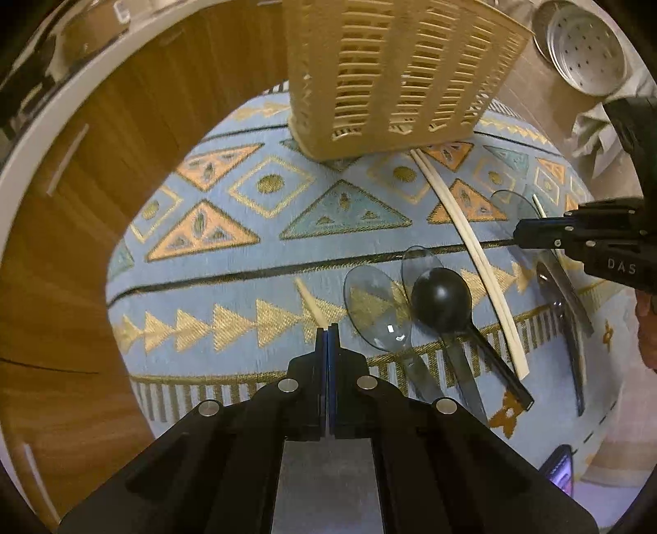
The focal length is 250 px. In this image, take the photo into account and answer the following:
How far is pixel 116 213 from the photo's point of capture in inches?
13.62

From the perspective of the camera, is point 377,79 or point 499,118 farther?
point 499,118

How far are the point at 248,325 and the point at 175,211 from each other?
0.346 ft

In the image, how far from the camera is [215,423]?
0.200ft

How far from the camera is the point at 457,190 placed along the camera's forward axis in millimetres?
182

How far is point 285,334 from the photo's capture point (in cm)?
14.1

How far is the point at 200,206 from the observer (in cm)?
16.4

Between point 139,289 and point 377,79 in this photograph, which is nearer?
point 377,79

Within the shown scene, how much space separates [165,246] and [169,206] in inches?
1.38

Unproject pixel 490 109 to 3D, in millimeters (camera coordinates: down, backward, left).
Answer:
(-225, -239, -222)

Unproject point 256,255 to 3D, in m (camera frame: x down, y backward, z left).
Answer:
(-0.011, -0.154, 0.045)

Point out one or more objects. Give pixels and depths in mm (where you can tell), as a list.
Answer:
- black spoon (441, 297): 136 mm
- perforated metal steamer tray (583, 45)
- patterned blue cloth (246, 255): 154 mm
- tan slotted utensil basket (393, 70): 113 mm
- phone (560, 472)
- cream chopstick (309, 299): 148 mm

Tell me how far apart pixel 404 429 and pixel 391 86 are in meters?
0.178

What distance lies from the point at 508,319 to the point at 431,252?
7.8 cm

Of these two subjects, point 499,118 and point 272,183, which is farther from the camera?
point 499,118

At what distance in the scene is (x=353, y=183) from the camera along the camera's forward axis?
175 mm

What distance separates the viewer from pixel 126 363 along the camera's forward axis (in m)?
0.126

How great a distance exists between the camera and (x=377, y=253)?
159 mm
